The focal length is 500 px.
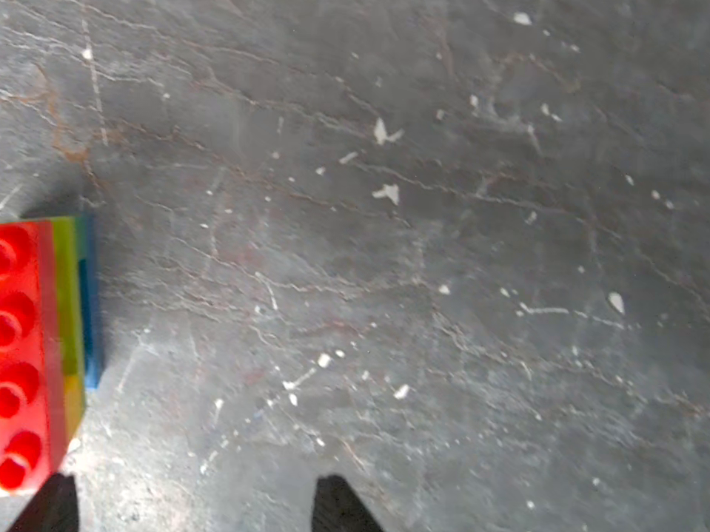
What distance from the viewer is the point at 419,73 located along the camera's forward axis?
219mm

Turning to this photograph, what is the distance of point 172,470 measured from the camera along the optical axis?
203 mm

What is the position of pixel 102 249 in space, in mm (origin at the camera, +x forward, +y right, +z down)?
(183, -101, -5)

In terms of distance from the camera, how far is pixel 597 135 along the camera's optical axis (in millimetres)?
249

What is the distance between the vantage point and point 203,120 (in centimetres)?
19.1

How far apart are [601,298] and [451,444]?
0.088 metres

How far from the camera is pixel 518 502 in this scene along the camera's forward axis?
0.256 meters

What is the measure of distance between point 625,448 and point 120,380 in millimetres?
221

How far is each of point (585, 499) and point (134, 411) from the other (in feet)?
0.654

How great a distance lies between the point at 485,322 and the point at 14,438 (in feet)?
0.622

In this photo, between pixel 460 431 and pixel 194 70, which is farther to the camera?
pixel 460 431

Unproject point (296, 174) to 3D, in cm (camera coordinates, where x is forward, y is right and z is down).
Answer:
(20.6, -2.5, -3.5)

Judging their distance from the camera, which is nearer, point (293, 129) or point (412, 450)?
point (293, 129)

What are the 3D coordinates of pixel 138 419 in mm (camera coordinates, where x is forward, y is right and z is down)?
(195, -89, 60)

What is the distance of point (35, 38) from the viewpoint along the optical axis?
0.164 meters

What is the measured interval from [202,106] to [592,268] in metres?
0.180

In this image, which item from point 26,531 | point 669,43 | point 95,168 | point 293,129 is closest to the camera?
point 26,531

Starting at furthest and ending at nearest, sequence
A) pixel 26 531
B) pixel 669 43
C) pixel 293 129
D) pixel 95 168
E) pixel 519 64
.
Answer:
pixel 669 43
pixel 519 64
pixel 293 129
pixel 95 168
pixel 26 531

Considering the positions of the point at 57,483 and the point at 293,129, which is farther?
the point at 293,129

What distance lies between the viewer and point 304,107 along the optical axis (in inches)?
8.04

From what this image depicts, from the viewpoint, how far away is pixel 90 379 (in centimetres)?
17.9

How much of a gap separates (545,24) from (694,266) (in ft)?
0.388

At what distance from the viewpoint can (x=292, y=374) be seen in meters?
0.215
